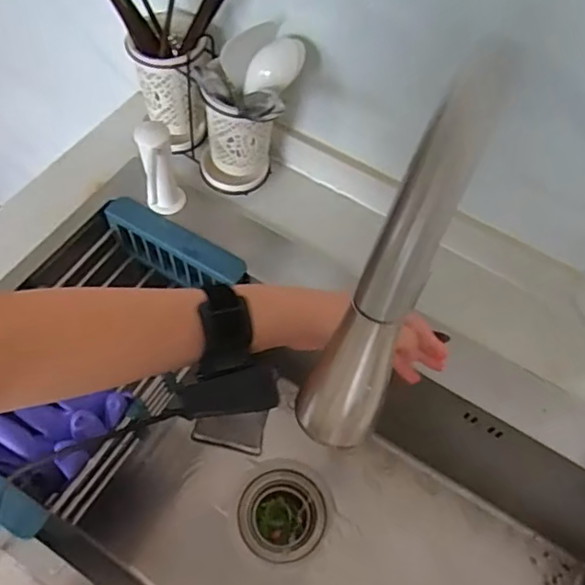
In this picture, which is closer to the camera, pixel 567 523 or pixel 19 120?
pixel 567 523

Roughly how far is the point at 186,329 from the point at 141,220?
329 millimetres

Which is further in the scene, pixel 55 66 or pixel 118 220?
pixel 55 66

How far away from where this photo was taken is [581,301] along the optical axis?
56.8cm

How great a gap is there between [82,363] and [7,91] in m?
1.15

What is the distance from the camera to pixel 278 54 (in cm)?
61.3

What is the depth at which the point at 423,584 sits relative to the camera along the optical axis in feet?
2.30

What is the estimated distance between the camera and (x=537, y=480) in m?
0.68

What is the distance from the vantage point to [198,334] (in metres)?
0.41

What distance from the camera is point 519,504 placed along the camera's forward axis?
2.358ft

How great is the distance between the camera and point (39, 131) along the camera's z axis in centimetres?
138.1

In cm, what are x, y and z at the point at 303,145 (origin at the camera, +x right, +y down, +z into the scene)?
(1.4, -18.2, 71.8)

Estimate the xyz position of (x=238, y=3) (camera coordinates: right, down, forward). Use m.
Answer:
(-0.058, -0.310, 0.619)

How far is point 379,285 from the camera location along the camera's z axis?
0.905 ft

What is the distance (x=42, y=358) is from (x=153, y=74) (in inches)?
16.29

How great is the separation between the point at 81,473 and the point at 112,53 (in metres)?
0.83

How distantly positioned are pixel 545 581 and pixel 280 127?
64.4 cm

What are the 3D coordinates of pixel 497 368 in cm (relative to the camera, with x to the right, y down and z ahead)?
(22.8, 8.5, 64.5)

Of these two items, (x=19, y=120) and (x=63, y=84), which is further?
(x=19, y=120)

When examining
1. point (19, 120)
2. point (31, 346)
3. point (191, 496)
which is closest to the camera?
point (31, 346)

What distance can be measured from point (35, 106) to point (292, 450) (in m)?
1.02

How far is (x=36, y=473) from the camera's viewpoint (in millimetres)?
570

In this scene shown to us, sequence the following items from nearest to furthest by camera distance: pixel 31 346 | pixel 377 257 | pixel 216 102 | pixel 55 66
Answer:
pixel 377 257 < pixel 31 346 < pixel 216 102 < pixel 55 66
